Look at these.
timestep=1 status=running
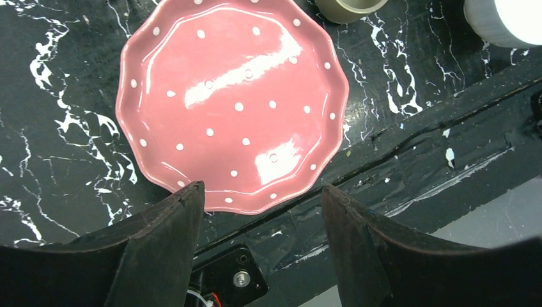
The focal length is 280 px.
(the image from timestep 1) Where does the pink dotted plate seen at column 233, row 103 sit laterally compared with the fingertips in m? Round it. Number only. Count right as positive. -0.03
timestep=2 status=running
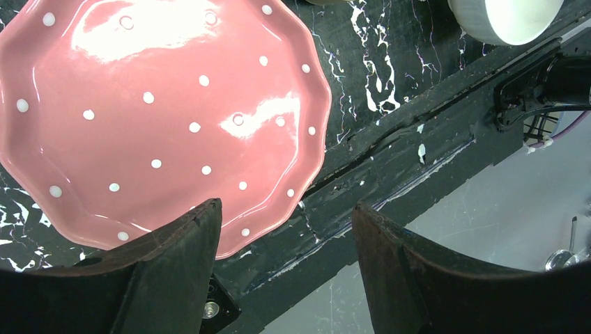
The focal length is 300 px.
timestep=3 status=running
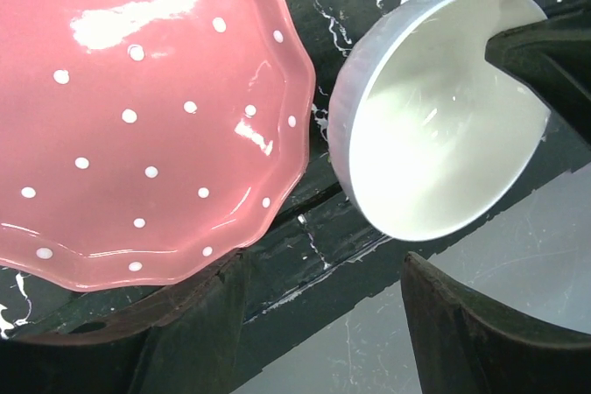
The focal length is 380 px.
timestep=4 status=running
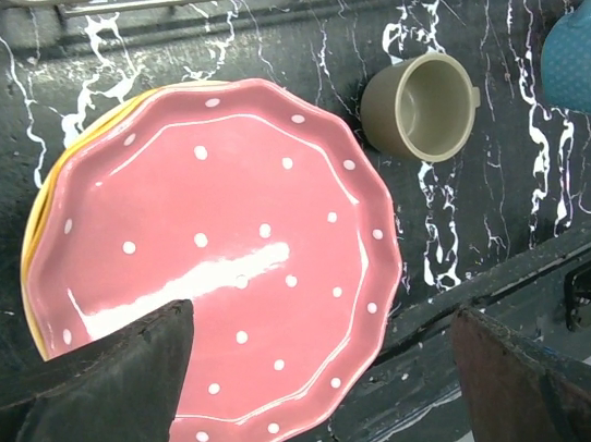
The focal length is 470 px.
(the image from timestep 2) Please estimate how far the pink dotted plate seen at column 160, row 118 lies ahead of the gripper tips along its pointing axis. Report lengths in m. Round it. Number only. 0.07
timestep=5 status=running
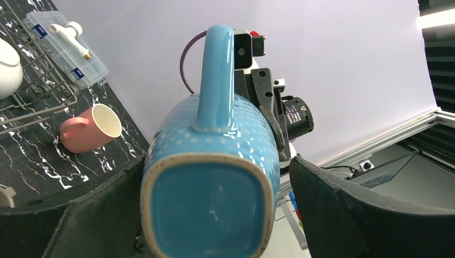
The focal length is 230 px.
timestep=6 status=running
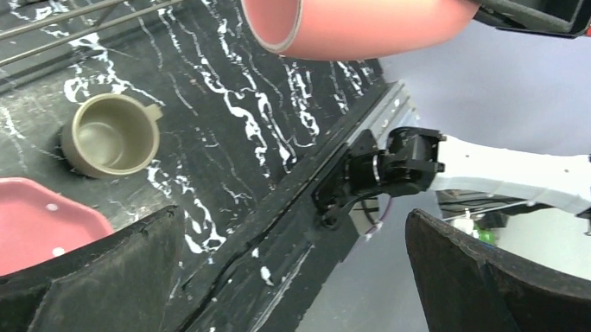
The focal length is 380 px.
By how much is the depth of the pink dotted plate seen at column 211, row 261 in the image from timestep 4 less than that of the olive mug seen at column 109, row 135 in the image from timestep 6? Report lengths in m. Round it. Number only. 0.09
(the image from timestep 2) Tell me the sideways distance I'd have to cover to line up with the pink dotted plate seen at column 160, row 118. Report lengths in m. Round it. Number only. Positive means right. -0.08
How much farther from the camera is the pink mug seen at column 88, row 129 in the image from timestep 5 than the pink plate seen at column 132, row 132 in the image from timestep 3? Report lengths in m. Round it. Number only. 0.26
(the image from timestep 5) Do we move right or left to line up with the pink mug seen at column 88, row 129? left
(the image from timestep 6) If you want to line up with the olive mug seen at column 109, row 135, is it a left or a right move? left
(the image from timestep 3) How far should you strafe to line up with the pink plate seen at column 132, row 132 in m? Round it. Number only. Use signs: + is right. -0.10
